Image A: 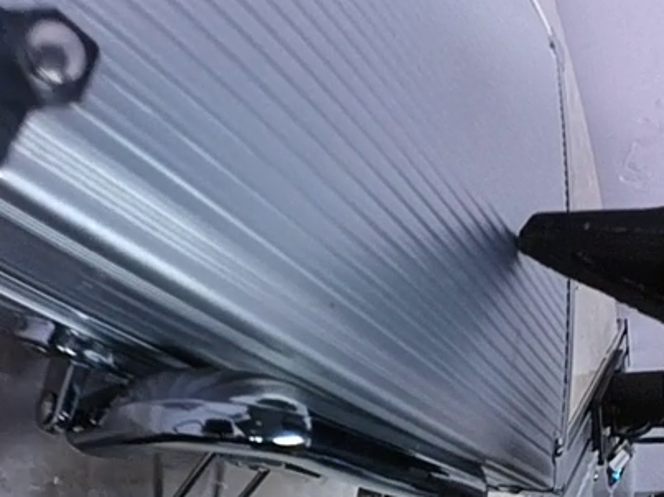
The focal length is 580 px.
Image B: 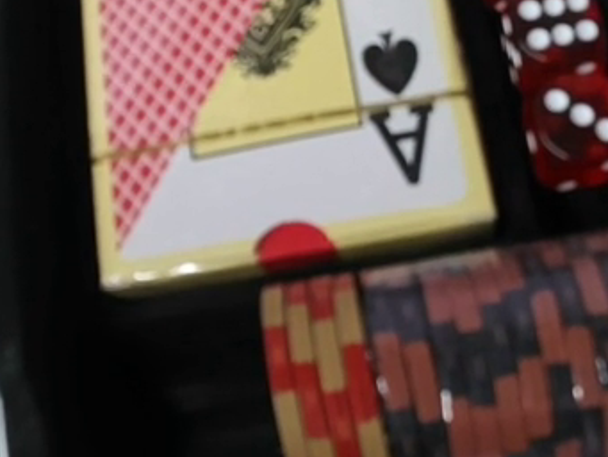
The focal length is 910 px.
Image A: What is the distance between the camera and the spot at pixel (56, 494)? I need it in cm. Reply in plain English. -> Relative to the camera, the spot at pixel (56, 494) sits at a depth of 10.0 cm.
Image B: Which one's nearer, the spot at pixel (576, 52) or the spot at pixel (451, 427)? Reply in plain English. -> In the depth comparison of the spot at pixel (576, 52) and the spot at pixel (451, 427), the closer one is the spot at pixel (451, 427).
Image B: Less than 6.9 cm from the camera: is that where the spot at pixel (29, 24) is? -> nope
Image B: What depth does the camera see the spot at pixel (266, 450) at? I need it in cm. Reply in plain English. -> The camera depth at the spot at pixel (266, 450) is 15.4 cm.
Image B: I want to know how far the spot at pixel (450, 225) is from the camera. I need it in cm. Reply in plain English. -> The depth of the spot at pixel (450, 225) is 14.1 cm.
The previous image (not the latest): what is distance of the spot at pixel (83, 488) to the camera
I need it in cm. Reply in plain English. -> The z-distance from the camera to the spot at pixel (83, 488) is 10.5 cm.
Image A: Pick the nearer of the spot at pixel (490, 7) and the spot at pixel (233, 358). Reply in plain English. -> Of the spot at pixel (490, 7) and the spot at pixel (233, 358), the camera is closer to the spot at pixel (233, 358).
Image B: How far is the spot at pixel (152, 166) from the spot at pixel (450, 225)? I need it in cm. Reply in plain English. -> Measured point to point, the spot at pixel (152, 166) and the spot at pixel (450, 225) are 5.0 cm apart.
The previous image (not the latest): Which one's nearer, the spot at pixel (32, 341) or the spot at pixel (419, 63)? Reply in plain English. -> Weighing the spot at pixel (32, 341) against the spot at pixel (419, 63) for camera distance, the nearer is the spot at pixel (32, 341).
